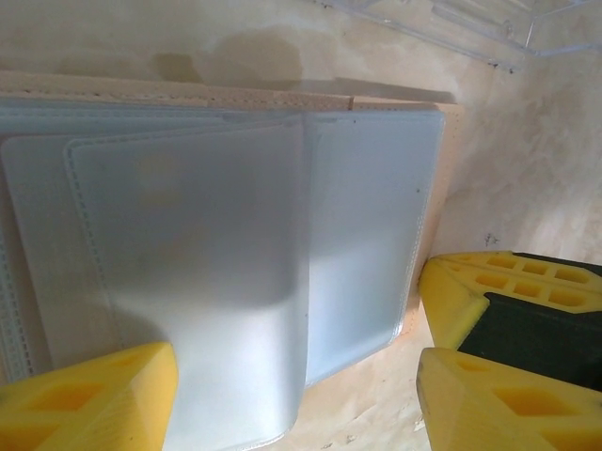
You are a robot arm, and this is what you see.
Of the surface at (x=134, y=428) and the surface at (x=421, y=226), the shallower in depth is the surface at (x=134, y=428).
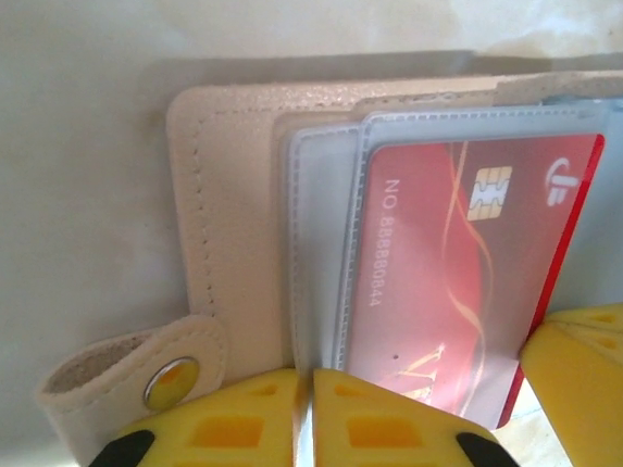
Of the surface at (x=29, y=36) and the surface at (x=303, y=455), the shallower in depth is the surface at (x=29, y=36).
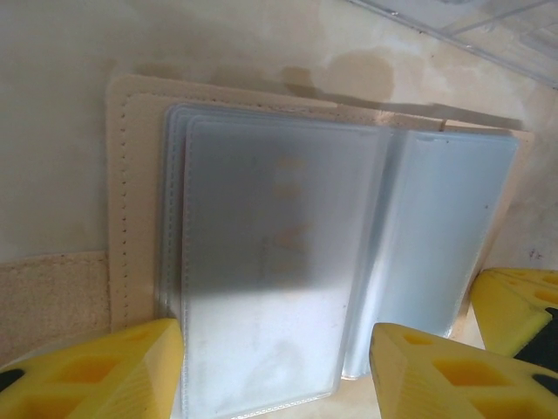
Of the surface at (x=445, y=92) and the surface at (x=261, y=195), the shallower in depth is the surface at (x=261, y=195).
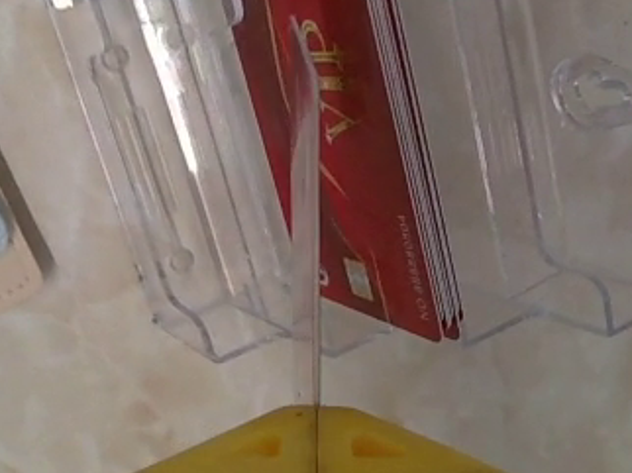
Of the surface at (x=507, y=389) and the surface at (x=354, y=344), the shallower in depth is the surface at (x=354, y=344).
